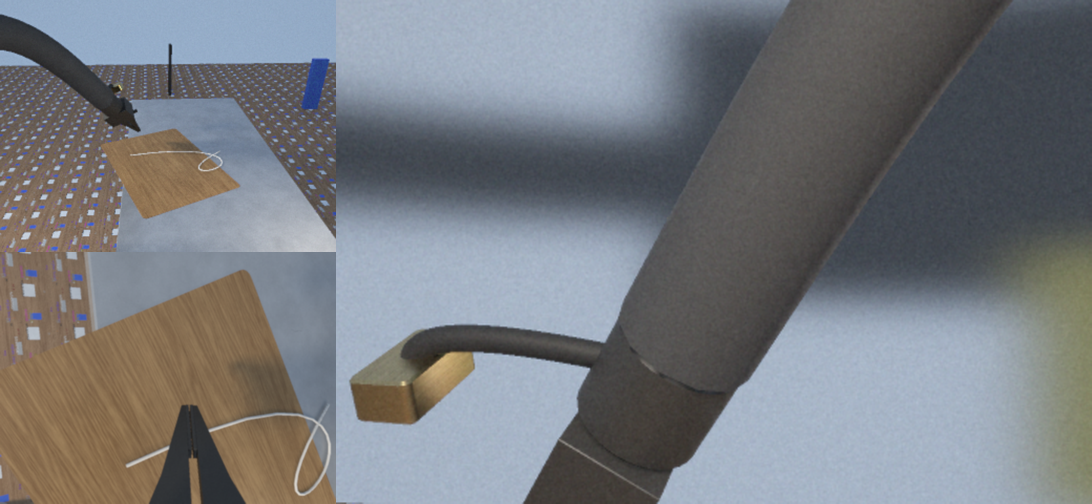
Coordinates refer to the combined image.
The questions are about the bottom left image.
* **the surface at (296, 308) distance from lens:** 32 centimetres
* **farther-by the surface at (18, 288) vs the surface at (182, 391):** 66 centimetres
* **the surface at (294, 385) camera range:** 31 centimetres
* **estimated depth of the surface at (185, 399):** 23 centimetres
